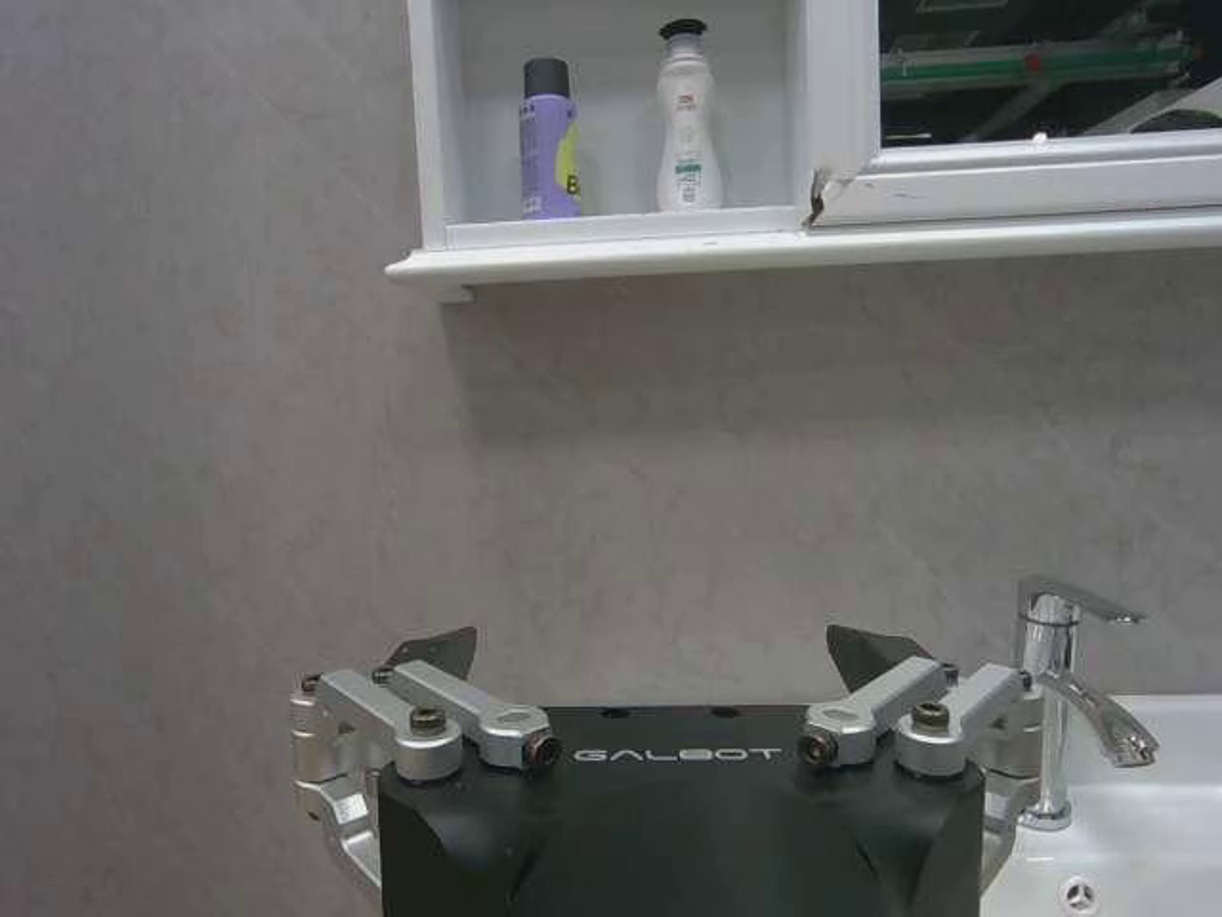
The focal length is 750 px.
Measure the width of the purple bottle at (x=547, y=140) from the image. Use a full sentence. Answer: In reality, the purple bottle at (x=547, y=140) is 3.5 cm wide.
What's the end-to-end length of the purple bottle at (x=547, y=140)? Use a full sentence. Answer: End to end, the purple bottle at (x=547, y=140) spans about 12.0 cm.
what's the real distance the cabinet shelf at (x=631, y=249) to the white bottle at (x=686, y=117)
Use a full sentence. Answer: A straight line from the cabinet shelf at (x=631, y=249) to the white bottle at (x=686, y=117) would be 12.6 cm long.
